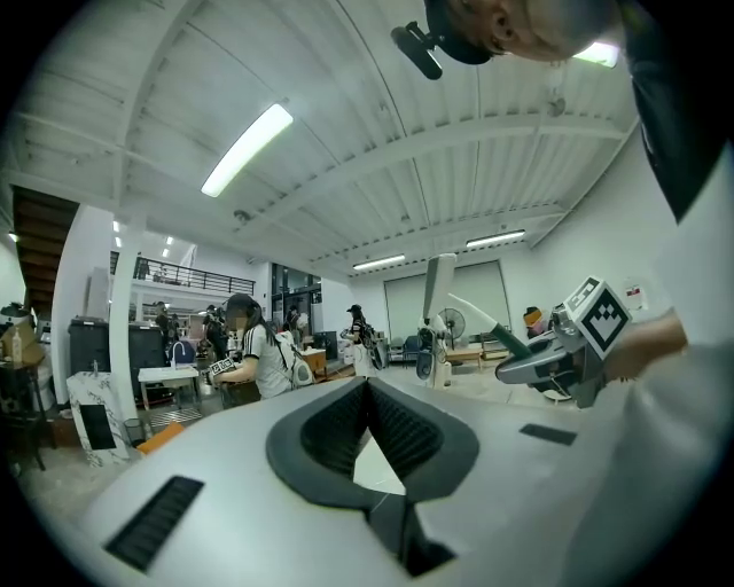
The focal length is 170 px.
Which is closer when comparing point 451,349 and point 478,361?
point 478,361

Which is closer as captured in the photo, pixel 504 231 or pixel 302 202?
pixel 302 202

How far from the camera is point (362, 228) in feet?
9.833

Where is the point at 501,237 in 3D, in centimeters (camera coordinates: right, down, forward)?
(249.1, -102.6, 264.3)

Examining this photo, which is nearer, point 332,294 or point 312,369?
point 312,369

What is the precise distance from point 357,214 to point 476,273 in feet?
12.534

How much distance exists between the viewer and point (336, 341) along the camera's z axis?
536.1 cm

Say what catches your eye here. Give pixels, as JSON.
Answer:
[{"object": "squeegee", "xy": [442, 290]}]

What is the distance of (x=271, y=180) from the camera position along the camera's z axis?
1651 millimetres

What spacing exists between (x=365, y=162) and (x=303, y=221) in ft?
4.913

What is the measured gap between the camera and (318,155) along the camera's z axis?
1446 millimetres

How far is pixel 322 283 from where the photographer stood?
5.858 meters

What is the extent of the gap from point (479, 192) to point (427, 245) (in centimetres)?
193.1

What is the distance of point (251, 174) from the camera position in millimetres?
1498

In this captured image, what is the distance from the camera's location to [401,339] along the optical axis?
4.985m

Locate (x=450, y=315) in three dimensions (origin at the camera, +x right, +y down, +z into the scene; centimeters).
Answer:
(223.5, 60.2, 435.1)

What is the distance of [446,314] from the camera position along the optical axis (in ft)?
14.453

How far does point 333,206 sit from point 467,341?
4.570m
